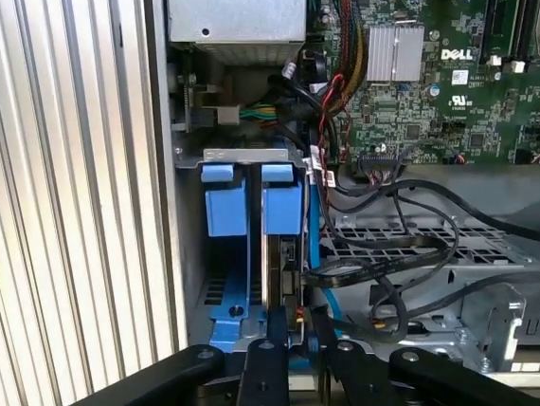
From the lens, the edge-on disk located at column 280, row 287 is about 0.22 m away.
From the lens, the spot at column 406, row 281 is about 0.29 m away.
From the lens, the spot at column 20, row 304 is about 0.37 m away.
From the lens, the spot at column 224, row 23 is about 0.17 m away.
